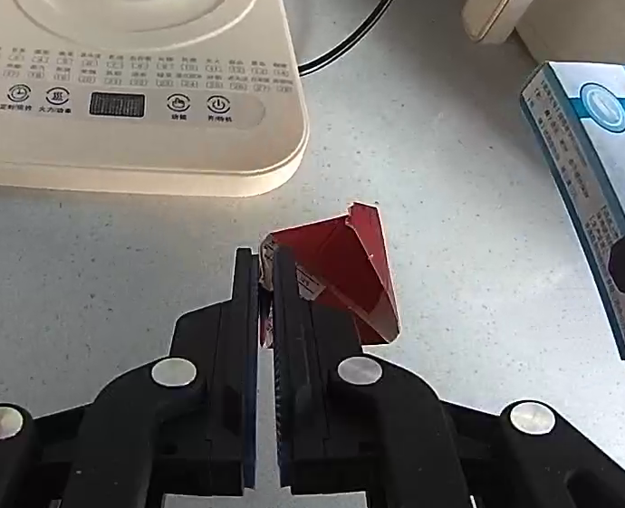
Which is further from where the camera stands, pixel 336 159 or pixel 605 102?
pixel 336 159

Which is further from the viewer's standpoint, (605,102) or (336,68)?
(336,68)

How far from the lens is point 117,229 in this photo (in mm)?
226

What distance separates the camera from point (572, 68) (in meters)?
0.178

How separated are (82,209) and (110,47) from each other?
3.15 inches

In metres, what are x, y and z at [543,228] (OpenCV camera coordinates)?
(0.130, -0.009, 0.296)

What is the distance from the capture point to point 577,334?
0.266 m

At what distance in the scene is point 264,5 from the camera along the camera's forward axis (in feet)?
0.920

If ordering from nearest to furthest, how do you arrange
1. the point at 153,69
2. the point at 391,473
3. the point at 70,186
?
the point at 391,473 < the point at 70,186 < the point at 153,69

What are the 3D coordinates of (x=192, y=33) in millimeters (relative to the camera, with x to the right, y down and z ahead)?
(-59, -108, 255)

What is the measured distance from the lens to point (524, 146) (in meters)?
0.326

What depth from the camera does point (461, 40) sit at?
364 mm

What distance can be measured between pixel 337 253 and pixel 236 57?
156mm

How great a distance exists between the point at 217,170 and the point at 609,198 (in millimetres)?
148

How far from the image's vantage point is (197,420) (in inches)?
3.12

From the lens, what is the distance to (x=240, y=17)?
0.270m

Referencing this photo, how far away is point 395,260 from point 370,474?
187mm

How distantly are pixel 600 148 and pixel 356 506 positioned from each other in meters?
0.154

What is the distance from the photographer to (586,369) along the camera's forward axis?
0.257 meters

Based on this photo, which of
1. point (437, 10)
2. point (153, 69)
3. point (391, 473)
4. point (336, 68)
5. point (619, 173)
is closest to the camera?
point (391, 473)

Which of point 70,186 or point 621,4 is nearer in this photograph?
point 70,186

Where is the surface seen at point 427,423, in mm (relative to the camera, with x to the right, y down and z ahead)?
(16, 24, 75)

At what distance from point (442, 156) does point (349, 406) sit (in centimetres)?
24.0
